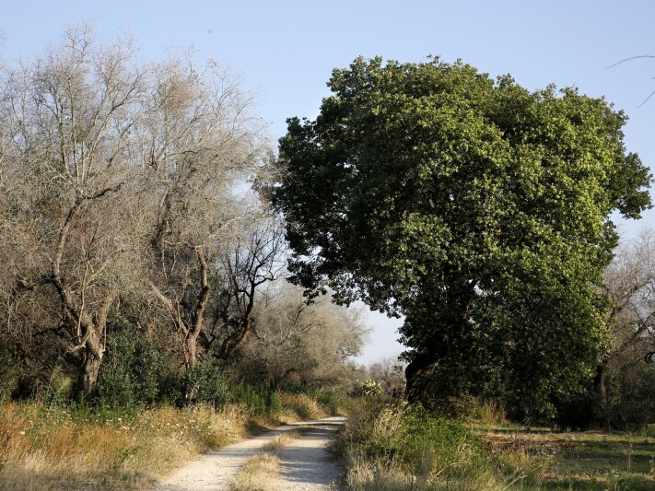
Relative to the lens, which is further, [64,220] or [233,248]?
[233,248]

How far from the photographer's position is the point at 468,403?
82.0 feet

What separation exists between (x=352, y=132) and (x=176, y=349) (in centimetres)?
1063

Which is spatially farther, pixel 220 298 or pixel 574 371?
pixel 220 298

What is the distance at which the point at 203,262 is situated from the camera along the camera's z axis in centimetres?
2288

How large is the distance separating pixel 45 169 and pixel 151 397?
7452 mm

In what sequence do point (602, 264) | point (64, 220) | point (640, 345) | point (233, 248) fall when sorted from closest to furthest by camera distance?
point (64, 220), point (602, 264), point (233, 248), point (640, 345)

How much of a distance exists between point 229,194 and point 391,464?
13102 millimetres

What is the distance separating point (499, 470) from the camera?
1058 centimetres

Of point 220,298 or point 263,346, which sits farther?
point 263,346

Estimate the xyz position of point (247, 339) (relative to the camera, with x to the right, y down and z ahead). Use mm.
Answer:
(-5147, 6032, 40787)

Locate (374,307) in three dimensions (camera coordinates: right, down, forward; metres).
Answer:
(1.62, 2.13, 21.91)

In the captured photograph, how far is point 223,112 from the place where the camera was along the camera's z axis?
22138 millimetres

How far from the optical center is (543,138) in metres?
20.0

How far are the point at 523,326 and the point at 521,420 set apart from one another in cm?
1996

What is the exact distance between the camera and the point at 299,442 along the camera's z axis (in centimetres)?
1920

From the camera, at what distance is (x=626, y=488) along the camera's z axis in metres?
10.8

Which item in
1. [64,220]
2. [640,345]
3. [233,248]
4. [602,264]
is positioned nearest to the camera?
[64,220]

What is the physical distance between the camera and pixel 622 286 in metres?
30.5

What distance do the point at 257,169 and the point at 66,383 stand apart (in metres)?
9.66

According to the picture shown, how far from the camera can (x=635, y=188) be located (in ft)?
79.6

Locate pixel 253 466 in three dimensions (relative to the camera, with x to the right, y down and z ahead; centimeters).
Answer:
(-139, 415, 1194)

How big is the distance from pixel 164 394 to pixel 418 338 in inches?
339
